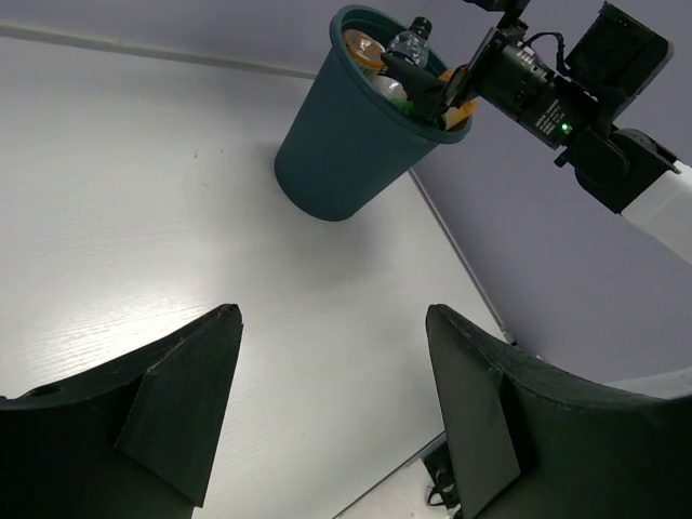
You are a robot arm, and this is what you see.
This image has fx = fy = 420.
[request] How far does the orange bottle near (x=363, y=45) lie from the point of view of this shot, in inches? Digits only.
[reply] 20.2
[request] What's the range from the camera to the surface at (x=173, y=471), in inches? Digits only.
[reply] 3.7
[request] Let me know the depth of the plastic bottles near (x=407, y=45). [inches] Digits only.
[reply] 22.9
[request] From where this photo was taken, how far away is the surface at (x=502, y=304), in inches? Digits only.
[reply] 34.0
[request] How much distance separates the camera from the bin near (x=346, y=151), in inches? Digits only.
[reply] 21.9
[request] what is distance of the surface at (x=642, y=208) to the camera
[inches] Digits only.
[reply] 14.7
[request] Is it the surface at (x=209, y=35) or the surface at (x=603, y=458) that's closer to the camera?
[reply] surface at (x=603, y=458)
